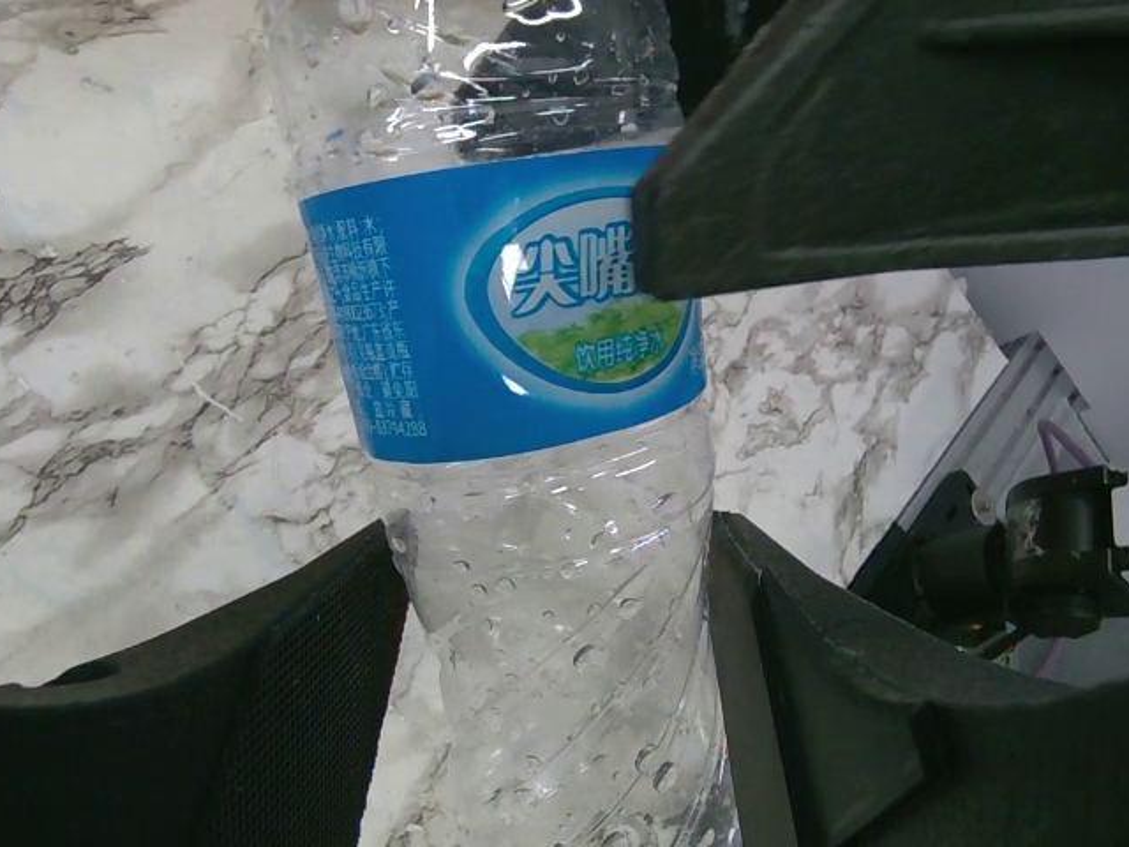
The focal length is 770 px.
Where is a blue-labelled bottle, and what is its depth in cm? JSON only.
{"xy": [480, 115], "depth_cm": 9.6}
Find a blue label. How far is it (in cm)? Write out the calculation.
Pixel: (512, 353)
Edges: (480, 165), (539, 447)
Size in pixels = sqrt((539 - 480)^2 + (447 - 165)^2) = 288 px
Actual size: about 3.8 cm
Distance = focal length * actual size / size in pixels = 770 * 3.8 / 288 = 10.2 cm
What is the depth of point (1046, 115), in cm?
8.0
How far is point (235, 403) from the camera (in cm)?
34.3
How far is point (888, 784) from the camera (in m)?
0.063
